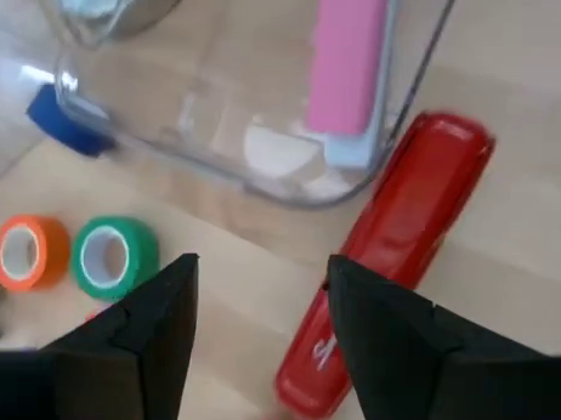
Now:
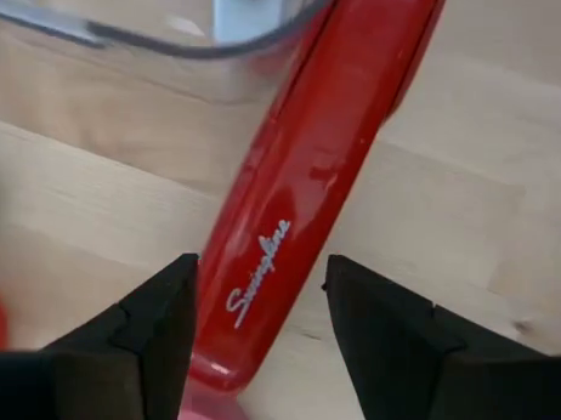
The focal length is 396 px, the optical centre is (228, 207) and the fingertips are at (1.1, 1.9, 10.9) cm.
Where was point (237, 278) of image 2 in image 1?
[322, 332]
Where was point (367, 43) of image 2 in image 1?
[433, 164]
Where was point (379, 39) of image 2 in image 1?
[441, 166]
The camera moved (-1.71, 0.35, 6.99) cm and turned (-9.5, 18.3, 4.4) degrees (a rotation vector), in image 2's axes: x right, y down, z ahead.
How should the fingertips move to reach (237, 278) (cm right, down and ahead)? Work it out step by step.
Same point in image 1: (322, 332)
Lens distortion: small
Without the rotation = (322, 332) rotated by (9.5, -18.3, -4.4) degrees = (199, 258)
Parallax in x = 199 - 237 = -38 px
Pixels from centre = 199 - 228 = -29 px
Depth = (focal length * move right - pixels from centre * move ahead) / parallax = (396 * (-1.71) - (-29) * 6.99) / (-38) = (-677.16 - (-202.71)) / (-38) = -474.45 / (-38) = 12.5 cm
Right of the camera = (x - centre x) * depth / focal length = (237 - 228) * 12.5 / 396 = 0.3 cm
Down from the camera = (y - centre y) * depth / focal length = (278 - 207) * 12.5 / 396 = 2.2 cm
Offset = (right, down, depth) - fingertips = (0.3, 2.2, 12.5) - (1.1, 1.9, 10.9) = (-0.8, 0.3, 1.6) cm
Between the fingers? maybe
